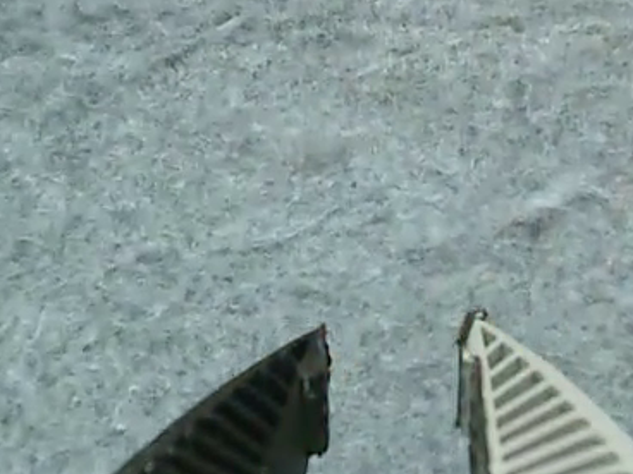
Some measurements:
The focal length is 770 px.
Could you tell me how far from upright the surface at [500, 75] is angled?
90°
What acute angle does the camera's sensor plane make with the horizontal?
12°
